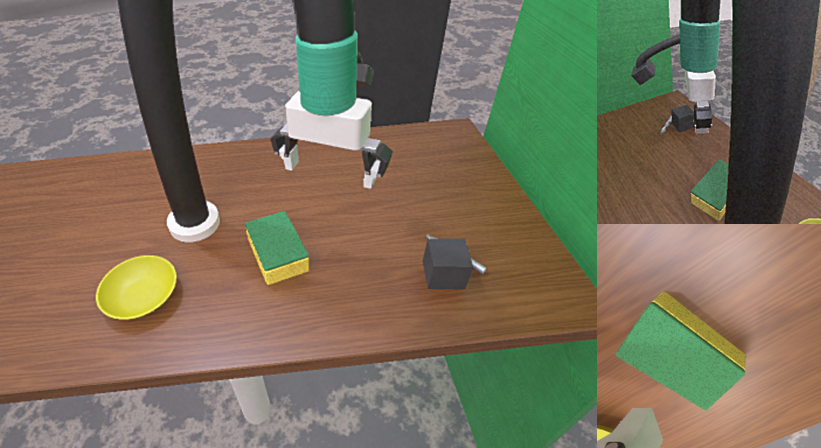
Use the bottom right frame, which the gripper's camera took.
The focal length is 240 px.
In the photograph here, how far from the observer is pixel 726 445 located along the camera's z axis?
1.149ft

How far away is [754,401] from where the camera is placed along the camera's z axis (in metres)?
0.306

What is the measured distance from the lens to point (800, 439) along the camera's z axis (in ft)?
4.714

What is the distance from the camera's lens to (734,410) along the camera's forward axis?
12.50 inches

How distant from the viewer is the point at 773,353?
272 mm

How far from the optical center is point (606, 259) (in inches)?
10.36

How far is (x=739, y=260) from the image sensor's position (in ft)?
0.784
